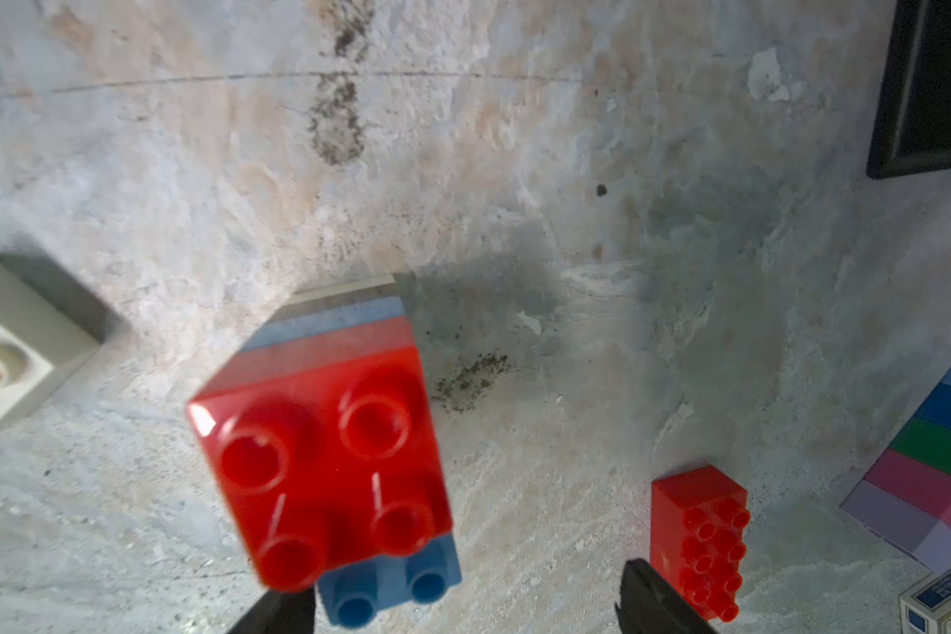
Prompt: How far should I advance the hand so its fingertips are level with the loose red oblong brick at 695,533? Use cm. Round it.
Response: 5

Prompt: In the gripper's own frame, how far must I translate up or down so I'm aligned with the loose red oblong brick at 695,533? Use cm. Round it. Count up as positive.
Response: -4

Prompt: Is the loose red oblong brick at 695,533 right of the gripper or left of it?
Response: right

